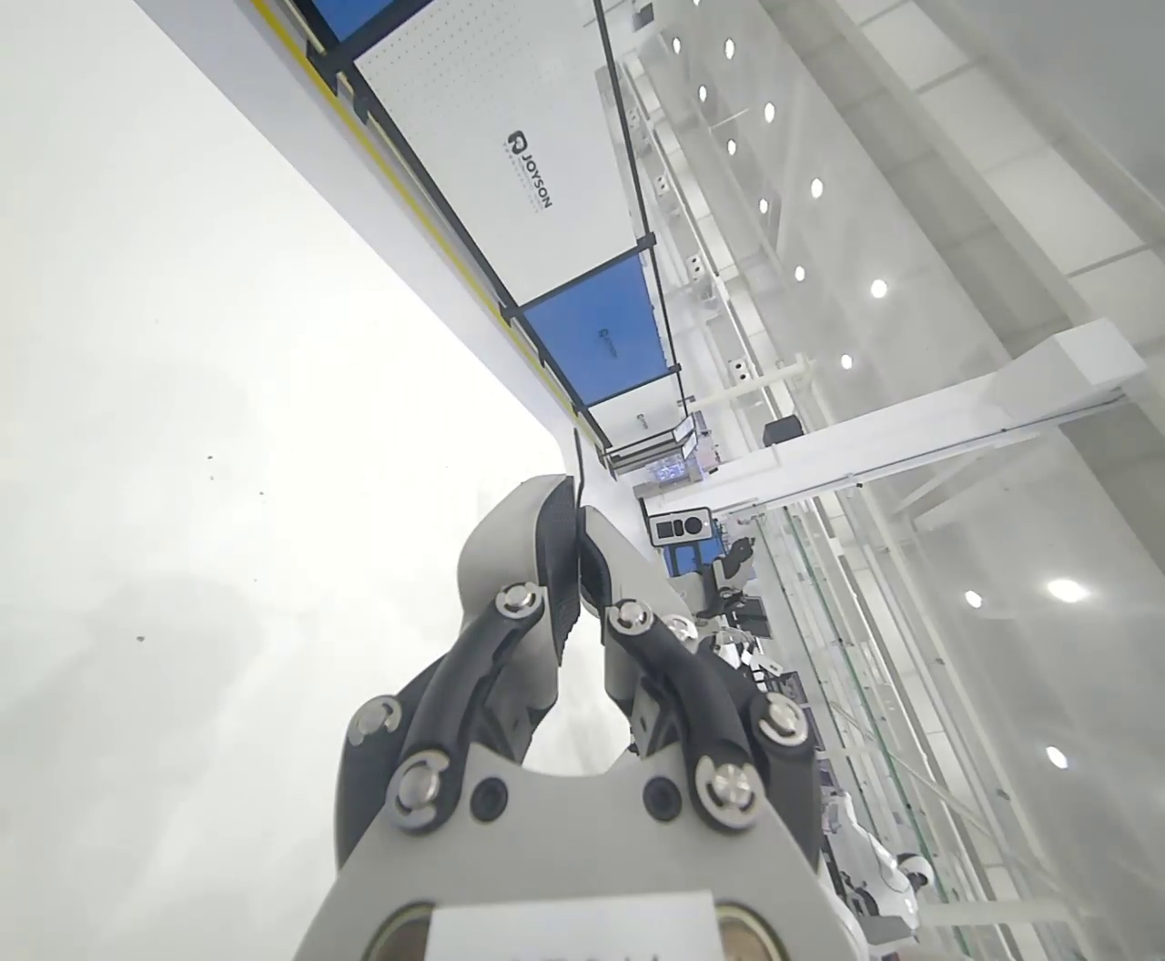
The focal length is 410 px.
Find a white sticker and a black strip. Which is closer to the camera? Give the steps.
White sticker: pixel (644, 925), depth: about 4.9 cm
Black strip: pixel (644, 241), depth: about 231.1 cm
Depths: 4.9 < 231.1
Answer: white sticker
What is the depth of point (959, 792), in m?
4.08
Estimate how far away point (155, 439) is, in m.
0.19
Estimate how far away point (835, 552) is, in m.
5.33
